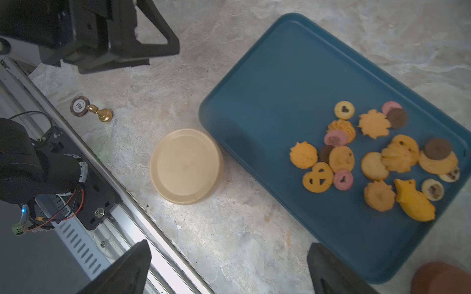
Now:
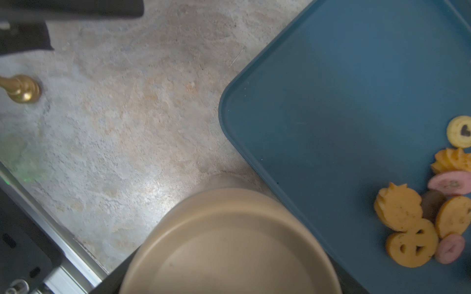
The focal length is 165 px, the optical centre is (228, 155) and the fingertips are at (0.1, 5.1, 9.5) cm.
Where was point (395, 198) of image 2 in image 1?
[299, 149]
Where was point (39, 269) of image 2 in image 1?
[109, 203]
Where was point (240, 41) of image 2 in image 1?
[210, 78]
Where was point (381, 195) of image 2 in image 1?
[291, 149]
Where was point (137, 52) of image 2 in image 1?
[158, 91]
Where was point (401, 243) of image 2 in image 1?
[310, 178]
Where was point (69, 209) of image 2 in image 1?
[123, 173]
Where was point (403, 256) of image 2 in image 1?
[312, 186]
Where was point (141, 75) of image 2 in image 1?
[160, 102]
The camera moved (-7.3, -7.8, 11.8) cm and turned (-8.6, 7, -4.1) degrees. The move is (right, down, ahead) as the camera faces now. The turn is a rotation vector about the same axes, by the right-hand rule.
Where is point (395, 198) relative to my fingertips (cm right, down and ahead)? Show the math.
Match in image 1: (299, 149)
Lens distortion: small
Corrected for the turn = (299, 149) rotated by (8.6, -7, 4.1) degrees = (278, 129)
Shift in x = 278 − 395 = -117 px
Pixels from centre = 278 − 228 = 50 px
Depth = (focal length × move right − pixels from centre × move ahead) / shift = (165 × (-7.3) − 50 × 11.8) / (-117) = (-1204.5 − 590) / (-117) = -1794.5 / (-117) = 15.3 cm
Right of the camera ≈ 15.6 cm
Down from the camera ≈ 3.6 cm
From the fingertips = (right, down, depth) − fingertips = (15.6, 3.6, 15.3) − (0.1, 5.1, 9.5) = (15.5, -1.5, 5.8) cm
If I closed now, would that point be between the fingertips? no
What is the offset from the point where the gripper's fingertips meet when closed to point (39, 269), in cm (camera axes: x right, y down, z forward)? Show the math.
Match in image 1: (109, 203)
Lens distortion: small
Corrected for the turn = (109, 203) rotated by (8.6, -7, 4.1) degrees = (77, 171)
Shift in y = 171 − 269 = -98 px
Pixels from centre = 171 − 155 = 16 px
Depth = (focal length × move down − pixels from centre × move ahead) / shift = (165 × (-7.8) − 16 × 11.8) / (-98) = (-1287 − 188.8) / (-98) = -1475.8 / (-98) = 15.1 cm
Right of the camera ≈ -17.4 cm
Down from the camera ≈ 9.7 cm
From the fingertips = (right, down, depth) − fingertips = (-17.4, 9.7, 15.1) − (0.1, 5.1, 9.5) = (-17.5, 4.6, 5.6) cm
If I closed now, would that point be between the fingertips? no
